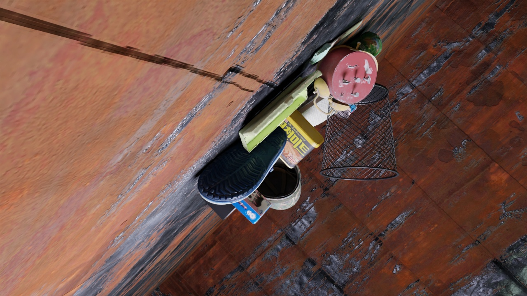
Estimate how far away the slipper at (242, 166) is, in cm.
82.5
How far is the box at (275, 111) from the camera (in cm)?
76.1
